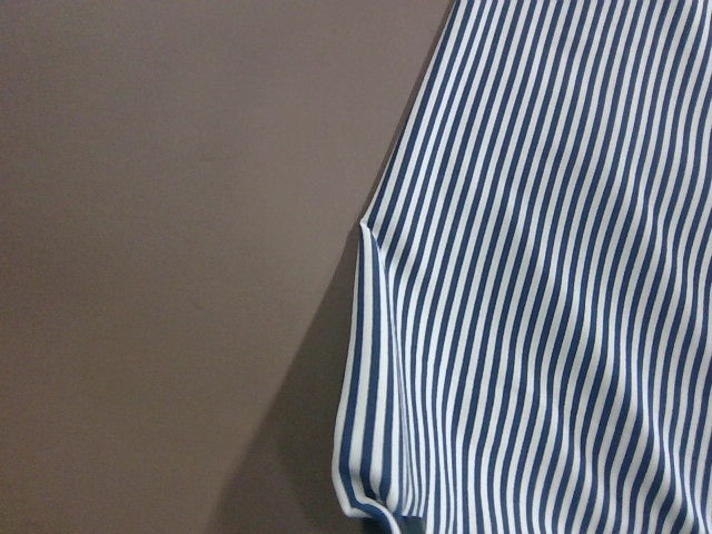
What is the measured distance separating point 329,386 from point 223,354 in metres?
0.047

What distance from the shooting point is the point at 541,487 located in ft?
0.719

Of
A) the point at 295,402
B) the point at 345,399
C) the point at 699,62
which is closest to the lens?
the point at 345,399

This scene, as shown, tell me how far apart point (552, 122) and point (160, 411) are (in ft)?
0.714

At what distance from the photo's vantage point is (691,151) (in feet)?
0.808

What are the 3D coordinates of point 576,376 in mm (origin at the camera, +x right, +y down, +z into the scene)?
(96, 47, 226)

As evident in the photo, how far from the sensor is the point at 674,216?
24.1cm

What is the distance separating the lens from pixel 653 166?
0.245 meters

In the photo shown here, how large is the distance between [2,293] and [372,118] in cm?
17.8

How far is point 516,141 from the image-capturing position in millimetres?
241

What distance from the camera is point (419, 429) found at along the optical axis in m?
0.215

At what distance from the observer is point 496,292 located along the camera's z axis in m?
0.230

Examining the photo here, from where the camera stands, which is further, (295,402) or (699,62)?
(699,62)

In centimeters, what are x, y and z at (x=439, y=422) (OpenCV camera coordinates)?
(3.5, 6.4, 21.9)

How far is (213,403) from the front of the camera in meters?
0.216

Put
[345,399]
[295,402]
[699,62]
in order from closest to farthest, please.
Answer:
[345,399], [295,402], [699,62]

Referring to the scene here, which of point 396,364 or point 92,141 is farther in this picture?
point 92,141

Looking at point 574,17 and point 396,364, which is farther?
point 574,17

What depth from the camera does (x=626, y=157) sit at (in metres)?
0.244

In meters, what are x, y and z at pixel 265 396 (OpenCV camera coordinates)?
(-0.038, 0.053, 0.218)

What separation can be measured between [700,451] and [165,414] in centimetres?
23.1

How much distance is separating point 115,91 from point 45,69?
34mm

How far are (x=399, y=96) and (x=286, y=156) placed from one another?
0.061m
